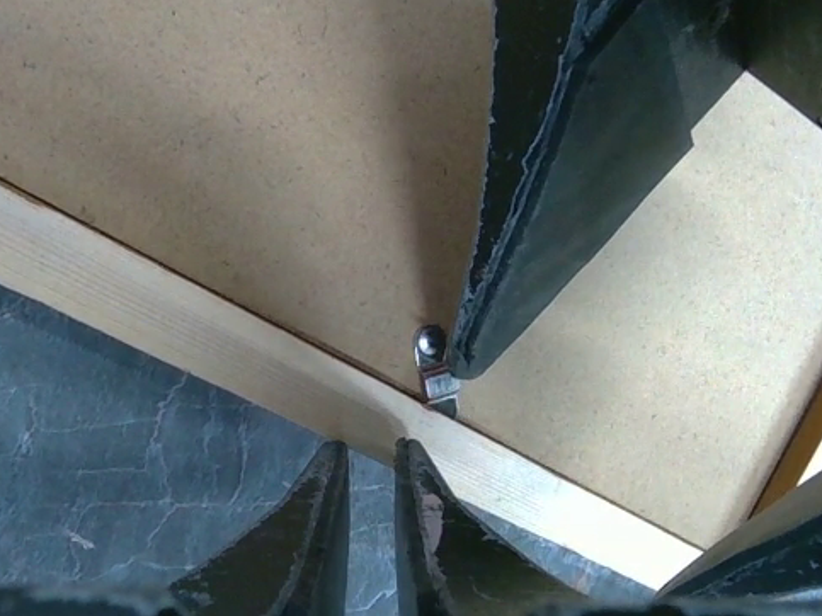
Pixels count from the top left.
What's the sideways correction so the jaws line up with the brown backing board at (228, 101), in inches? 1.0 in left
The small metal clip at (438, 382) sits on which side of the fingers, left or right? right
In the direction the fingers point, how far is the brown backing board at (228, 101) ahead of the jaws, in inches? 1.6 in
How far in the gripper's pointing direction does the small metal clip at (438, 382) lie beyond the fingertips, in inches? 0.7 in
